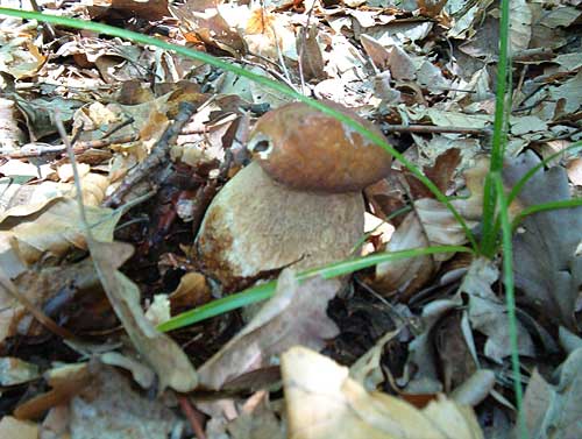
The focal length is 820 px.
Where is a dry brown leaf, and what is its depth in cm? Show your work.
Pixel: (137, 320)
Endpoints: (92, 240), (184, 390)
Size in pixels = sqrt((184 - 92)**2 + (390 - 240)**2) = 176 px
Physical size ~ 6.4 cm
Depth = focal length * physical size / size in pixels = 820 * 6.4 / 176 = 29.8 cm
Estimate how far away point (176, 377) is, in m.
0.30
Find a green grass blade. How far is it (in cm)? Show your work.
Pixel: (302, 276)
Endpoints: (157, 327), (469, 248)
Size in pixels = sqrt((469 - 157)**2 + (327 - 248)**2) = 322 px
Physical size ~ 11.7 cm
Depth = focal length * physical size / size in pixels = 820 * 11.7 / 322 = 29.8 cm
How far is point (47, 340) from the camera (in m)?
0.33
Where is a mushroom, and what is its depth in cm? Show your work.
Pixel: (291, 196)
Endpoints: (212, 275), (368, 121)
Size in pixels = sqrt((368 - 212)**2 + (275 - 121)**2) = 219 px
Physical size ~ 9.3 cm
Depth = focal length * physical size / size in pixels = 820 * 9.3 / 219 = 34.8 cm
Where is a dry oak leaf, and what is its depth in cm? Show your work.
Pixel: (276, 330)
Endpoints: (200, 383), (340, 282)
Size in pixels = sqrt((340 - 200)**2 + (383 - 282)**2) = 173 px
Physical size ~ 6.5 cm
Depth = focal length * physical size / size in pixels = 820 * 6.5 / 173 = 30.8 cm
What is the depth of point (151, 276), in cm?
36.4
